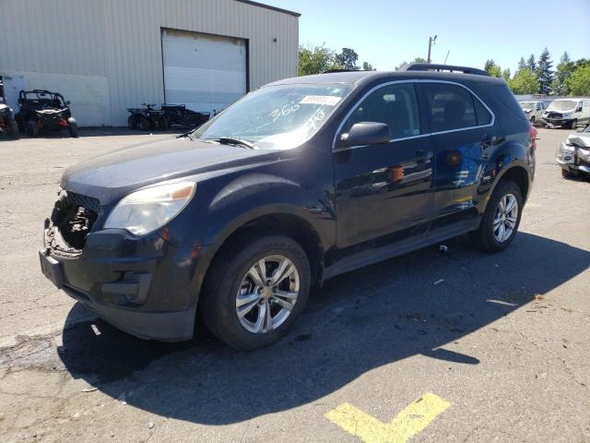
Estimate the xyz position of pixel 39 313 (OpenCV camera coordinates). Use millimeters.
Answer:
(-1967, 705, 3578)

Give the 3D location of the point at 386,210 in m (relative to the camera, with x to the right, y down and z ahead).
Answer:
(0.74, -0.09, 3.74)

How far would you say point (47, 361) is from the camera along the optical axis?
9.75ft

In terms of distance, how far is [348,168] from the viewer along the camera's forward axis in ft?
11.4

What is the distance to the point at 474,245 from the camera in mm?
5254

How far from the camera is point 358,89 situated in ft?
12.1

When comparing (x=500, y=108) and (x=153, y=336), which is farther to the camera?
(x=500, y=108)

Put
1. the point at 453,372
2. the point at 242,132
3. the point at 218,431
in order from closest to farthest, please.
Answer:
the point at 218,431
the point at 453,372
the point at 242,132

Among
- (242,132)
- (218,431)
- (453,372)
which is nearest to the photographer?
(218,431)

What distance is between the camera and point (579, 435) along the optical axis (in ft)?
7.88

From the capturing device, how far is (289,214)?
3.12 meters

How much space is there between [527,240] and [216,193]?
14.9 feet

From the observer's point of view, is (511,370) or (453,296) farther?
(453,296)

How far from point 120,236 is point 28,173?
25.9ft

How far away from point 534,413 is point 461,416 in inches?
16.2

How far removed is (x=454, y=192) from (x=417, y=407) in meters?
2.36

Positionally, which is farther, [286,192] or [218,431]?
[286,192]

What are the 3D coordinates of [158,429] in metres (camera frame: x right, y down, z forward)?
(-0.71, 1.07, 2.40)

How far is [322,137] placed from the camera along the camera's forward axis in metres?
3.39

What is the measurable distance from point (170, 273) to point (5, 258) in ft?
9.61

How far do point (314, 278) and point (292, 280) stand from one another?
258mm

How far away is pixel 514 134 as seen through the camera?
507 centimetres

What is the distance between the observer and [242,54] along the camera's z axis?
1073 inches
